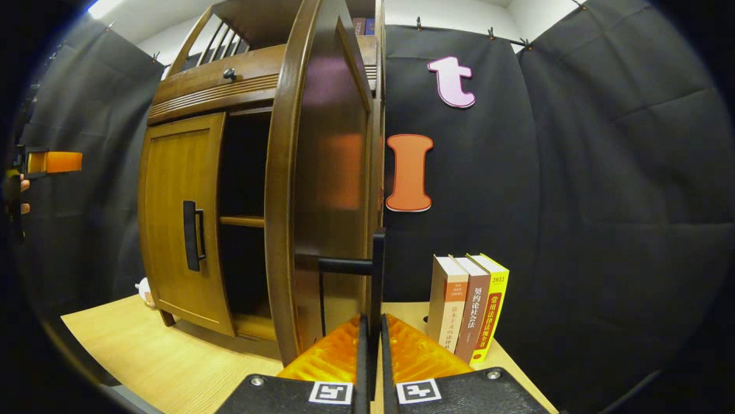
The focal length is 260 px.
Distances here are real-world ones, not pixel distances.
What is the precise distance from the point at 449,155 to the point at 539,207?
0.45 metres

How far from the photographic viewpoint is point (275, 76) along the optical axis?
1.233ft

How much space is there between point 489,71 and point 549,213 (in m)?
0.76

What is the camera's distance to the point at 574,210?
676mm

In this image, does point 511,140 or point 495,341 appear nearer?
point 495,341

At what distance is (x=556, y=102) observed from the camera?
73.1 centimetres

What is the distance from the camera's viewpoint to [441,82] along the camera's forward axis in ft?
2.91

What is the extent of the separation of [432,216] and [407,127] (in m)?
0.40

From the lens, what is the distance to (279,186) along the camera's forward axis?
0.11m

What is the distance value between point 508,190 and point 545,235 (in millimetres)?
267

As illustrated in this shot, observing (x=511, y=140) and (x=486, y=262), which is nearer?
(x=486, y=262)

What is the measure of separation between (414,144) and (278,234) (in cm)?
86.5

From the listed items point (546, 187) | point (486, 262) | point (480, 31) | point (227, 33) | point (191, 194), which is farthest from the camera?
point (480, 31)

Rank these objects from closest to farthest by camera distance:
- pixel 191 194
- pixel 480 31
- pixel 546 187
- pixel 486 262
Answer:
1. pixel 191 194
2. pixel 486 262
3. pixel 546 187
4. pixel 480 31

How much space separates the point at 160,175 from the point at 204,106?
21.4cm

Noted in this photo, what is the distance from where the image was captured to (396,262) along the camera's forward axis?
0.93 metres

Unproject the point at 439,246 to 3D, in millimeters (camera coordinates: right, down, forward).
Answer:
(275, 173, 909)

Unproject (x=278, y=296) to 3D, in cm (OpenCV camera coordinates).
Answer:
(-4.4, 5.0, 10.9)

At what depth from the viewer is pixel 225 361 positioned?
0.40 meters

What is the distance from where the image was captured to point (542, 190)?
0.85 metres

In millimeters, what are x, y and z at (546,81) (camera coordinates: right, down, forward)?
(813, -636, 764)

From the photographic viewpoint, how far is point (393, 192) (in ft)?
3.02

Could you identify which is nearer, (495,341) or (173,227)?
(173,227)
